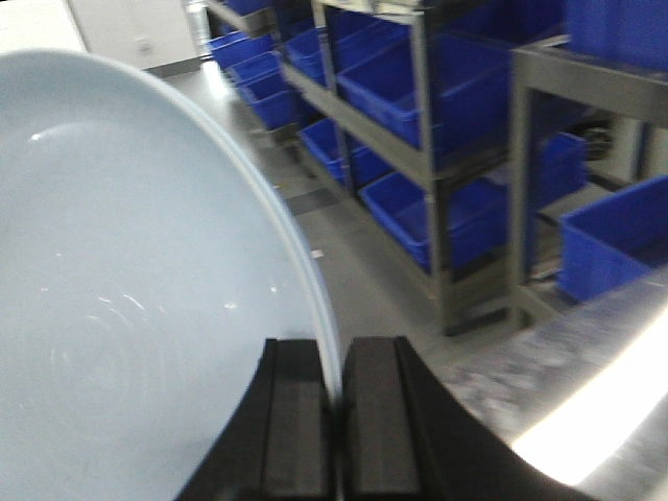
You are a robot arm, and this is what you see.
Prompt: the camera and the pale bluish-white plate seen at (126, 293) less than 6.5 cm apart? Reply YES or NO.
Response: NO

Prompt: the camera and point (519, 156) less than 40 cm apart? Reply YES or NO.
Response: NO

Prompt: the camera and point (466, 391) less than 80 cm apart? Reply YES or NO.
Response: YES

Prompt: the camera and point (354, 161) less than 150 cm apart? Reply YES or NO.
Response: NO

